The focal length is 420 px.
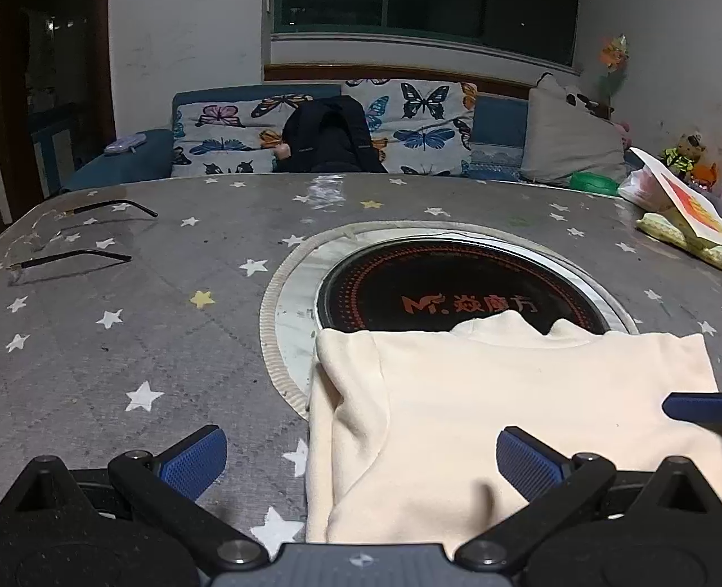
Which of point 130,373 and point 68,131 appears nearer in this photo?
point 130,373

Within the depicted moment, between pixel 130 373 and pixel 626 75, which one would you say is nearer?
pixel 130 373

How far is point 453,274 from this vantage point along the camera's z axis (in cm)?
36.2

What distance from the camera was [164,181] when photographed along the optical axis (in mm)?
565

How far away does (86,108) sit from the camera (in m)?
2.658

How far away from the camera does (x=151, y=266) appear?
0.348 meters

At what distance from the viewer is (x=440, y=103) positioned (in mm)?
1686

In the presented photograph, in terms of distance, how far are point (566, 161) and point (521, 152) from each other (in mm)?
236

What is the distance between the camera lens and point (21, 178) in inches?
74.04

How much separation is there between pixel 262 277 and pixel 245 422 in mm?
152

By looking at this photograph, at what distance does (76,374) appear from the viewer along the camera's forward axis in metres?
0.228

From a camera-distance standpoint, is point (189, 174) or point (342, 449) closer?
point (342, 449)

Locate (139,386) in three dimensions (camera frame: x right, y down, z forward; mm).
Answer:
(-134, 54, 224)

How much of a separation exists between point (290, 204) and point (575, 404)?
14.95 inches

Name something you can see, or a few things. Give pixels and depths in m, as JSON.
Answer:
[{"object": "cream folded garment", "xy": [501, 400], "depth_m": 0.207}, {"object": "black backpack", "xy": [331, 134], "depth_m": 1.408}, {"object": "black round cooktop", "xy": [451, 288], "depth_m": 0.344}]

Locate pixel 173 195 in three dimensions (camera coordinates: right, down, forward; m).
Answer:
(-0.249, -0.135, 0.511)

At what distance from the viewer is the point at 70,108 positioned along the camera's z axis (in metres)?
2.588

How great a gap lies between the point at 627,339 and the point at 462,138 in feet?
5.388
